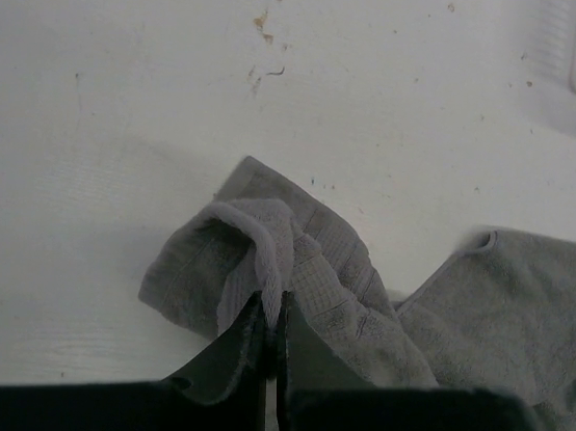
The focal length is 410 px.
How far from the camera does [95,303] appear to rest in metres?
0.278

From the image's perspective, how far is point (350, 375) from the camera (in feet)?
0.243

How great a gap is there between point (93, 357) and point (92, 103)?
17.6cm

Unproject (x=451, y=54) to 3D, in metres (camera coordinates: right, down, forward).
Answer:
(0.150, -0.147, 0.369)

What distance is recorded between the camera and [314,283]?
0.225 metres

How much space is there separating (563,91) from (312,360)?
0.449 metres

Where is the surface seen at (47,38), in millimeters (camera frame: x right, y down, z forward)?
(-164, -120, 283)

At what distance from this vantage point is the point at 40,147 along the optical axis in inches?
10.88

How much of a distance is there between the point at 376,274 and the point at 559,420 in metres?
0.227

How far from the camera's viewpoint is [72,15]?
0.945 ft

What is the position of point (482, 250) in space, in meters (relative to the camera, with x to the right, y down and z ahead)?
(0.177, 0.032, 0.361)

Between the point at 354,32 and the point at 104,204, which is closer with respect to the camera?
the point at 104,204

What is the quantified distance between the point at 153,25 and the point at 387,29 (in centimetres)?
19.3

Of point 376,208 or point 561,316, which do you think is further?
point 561,316

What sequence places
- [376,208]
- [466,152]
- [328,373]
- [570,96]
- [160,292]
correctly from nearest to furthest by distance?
[328,373] → [160,292] → [376,208] → [466,152] → [570,96]

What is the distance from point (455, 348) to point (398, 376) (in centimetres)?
7.1

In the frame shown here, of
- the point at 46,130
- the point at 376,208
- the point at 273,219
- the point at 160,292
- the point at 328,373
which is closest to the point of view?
the point at 328,373

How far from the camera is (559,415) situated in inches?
13.93

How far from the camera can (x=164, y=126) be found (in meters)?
0.299

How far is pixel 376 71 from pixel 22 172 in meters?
0.280

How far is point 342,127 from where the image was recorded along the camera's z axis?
0.335 meters

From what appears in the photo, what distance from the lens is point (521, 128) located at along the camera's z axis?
0.385 m

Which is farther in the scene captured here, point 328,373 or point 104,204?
point 104,204
